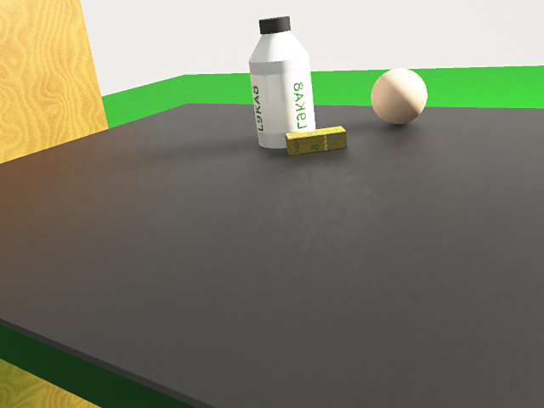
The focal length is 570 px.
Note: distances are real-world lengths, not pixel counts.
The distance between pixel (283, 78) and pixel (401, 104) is 123 mm.
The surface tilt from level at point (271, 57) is 56°.
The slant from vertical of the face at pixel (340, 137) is 0°.
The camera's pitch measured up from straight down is 70°.
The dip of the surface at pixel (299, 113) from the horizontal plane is 90°.
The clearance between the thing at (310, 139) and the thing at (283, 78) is 11 mm.
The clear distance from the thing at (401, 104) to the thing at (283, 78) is 63 mm.
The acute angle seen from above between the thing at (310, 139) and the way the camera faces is 87°.
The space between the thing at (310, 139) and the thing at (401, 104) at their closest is 57 mm.
